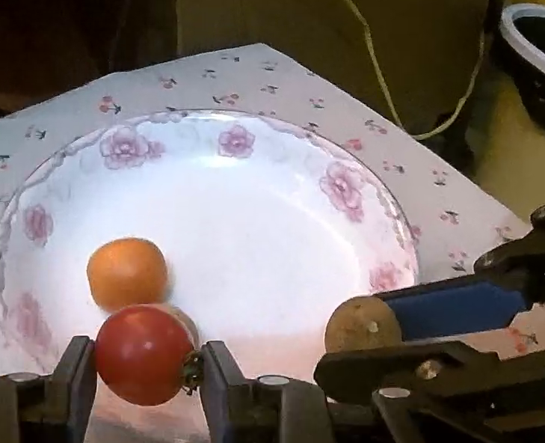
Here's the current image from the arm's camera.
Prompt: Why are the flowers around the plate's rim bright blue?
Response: The flowers on the rim are actually pink, not blue.

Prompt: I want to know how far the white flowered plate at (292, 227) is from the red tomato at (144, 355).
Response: Looks like 142 mm.

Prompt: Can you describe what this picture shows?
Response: A dark gripper holds a small red tomato over a white plate with pink flowers, with a round orange item nearby and a flower-patterned tablecloth underneath.

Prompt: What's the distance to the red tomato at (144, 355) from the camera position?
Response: 133 mm, roughly.

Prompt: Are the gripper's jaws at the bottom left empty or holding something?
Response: They are holding a small, round red tomato.

